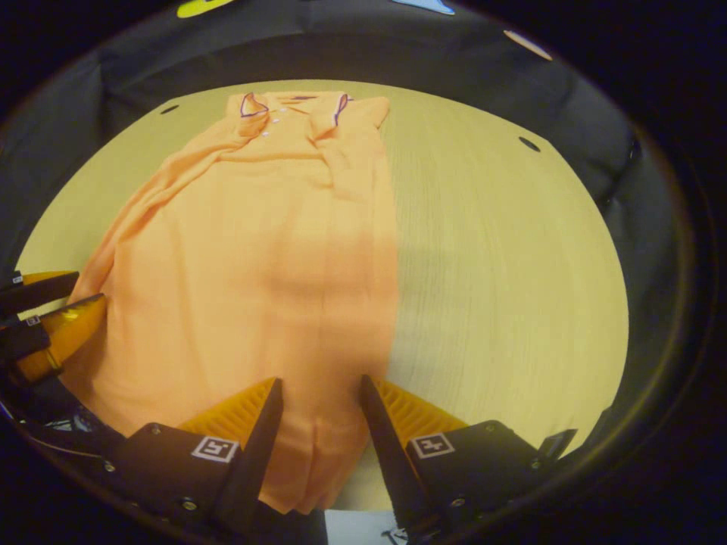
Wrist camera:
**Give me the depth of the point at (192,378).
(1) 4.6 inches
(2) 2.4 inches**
1

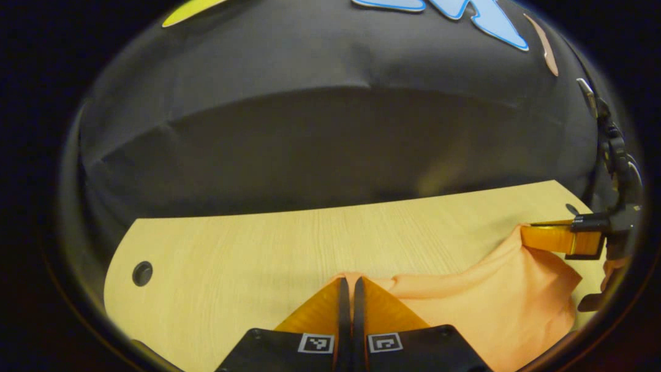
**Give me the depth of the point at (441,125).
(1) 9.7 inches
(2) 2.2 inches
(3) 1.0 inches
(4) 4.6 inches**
1

